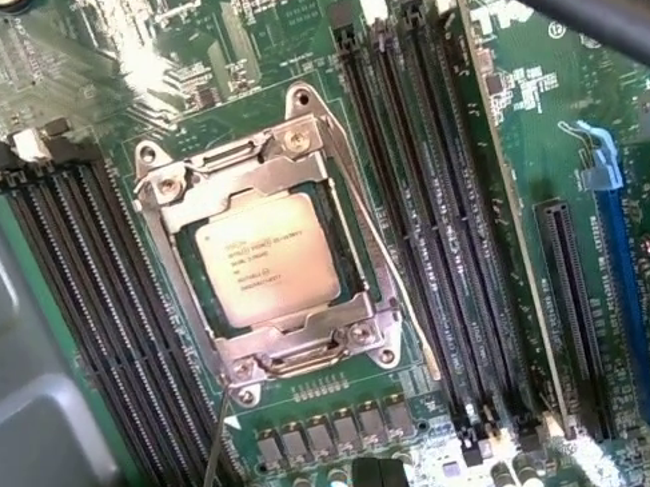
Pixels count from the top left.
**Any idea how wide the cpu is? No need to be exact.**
about 4 centimetres

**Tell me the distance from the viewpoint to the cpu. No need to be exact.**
about 18 centimetres

